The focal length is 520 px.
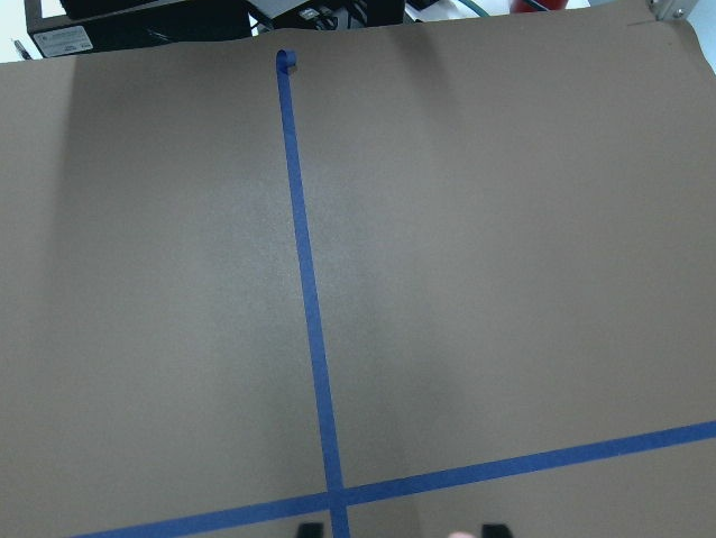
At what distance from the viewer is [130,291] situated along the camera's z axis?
37.0cm

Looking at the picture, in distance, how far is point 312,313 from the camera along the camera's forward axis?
14.40 inches

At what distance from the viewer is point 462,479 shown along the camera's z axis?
0.322 metres

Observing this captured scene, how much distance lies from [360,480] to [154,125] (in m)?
0.324

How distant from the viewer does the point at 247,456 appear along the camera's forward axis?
324 mm

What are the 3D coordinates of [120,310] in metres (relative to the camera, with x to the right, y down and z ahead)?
(-0.166, 0.029, 0.364)

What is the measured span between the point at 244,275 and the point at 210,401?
0.299ft

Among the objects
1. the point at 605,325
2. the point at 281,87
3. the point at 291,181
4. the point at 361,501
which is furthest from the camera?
the point at 281,87

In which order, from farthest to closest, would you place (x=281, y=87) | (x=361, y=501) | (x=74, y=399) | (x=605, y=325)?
(x=281, y=87)
(x=605, y=325)
(x=74, y=399)
(x=361, y=501)

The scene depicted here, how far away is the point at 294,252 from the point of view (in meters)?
0.386

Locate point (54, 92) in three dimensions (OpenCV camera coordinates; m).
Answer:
(-0.262, -0.152, 0.446)

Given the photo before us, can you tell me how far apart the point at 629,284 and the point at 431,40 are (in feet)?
0.915

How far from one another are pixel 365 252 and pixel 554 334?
5.77 inches

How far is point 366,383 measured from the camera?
1.133ft

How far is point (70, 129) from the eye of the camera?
42.9 centimetres

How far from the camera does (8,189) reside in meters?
0.404

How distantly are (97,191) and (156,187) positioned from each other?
0.046 m

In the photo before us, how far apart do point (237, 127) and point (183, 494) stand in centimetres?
28.2

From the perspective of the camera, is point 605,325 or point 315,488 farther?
point 605,325

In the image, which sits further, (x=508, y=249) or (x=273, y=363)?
(x=508, y=249)

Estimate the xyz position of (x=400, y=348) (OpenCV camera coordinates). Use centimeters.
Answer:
(2.9, 5.5, 35.6)

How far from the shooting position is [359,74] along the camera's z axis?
18.23 inches

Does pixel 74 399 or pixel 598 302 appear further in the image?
pixel 598 302
